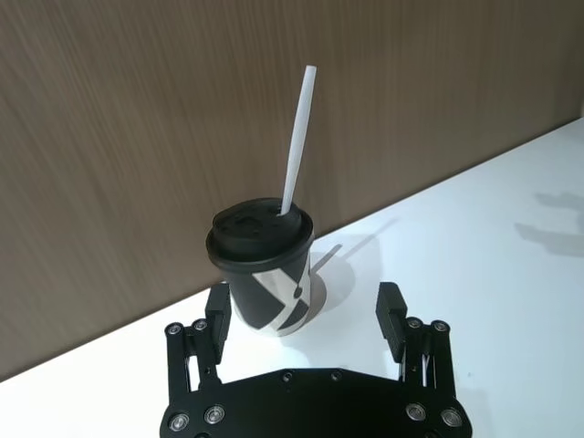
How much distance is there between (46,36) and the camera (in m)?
0.243

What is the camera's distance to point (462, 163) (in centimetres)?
51.3

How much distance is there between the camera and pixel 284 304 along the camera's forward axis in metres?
0.286

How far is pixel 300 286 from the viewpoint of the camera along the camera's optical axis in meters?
0.288

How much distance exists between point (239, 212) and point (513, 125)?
463mm

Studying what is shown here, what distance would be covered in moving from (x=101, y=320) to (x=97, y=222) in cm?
10.4

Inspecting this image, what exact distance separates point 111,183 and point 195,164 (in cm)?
7.2

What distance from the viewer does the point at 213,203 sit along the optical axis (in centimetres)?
35.1

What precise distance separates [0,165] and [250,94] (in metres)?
0.201

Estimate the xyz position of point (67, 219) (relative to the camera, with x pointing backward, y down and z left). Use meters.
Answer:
(-0.295, -0.003, 0.185)

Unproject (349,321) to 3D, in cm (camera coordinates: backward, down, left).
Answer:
(-31.5, 8.6, -5.0)

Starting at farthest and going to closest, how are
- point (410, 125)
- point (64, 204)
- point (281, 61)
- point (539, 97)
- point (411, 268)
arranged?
point (539, 97) > point (410, 125) > point (411, 268) > point (281, 61) > point (64, 204)

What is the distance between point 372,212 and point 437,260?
0.402 feet

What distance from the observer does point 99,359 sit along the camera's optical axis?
32.8 centimetres

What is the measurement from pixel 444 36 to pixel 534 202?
219 mm

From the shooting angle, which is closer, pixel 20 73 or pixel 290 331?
pixel 20 73

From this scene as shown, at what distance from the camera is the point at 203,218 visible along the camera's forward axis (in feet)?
1.158

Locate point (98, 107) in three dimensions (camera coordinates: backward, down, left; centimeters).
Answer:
(-27.4, -8.9, 14.9)

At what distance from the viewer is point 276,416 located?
9.5 centimetres

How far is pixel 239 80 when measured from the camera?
316 mm

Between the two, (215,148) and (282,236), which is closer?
(282,236)

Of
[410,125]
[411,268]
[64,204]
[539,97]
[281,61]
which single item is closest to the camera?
[64,204]
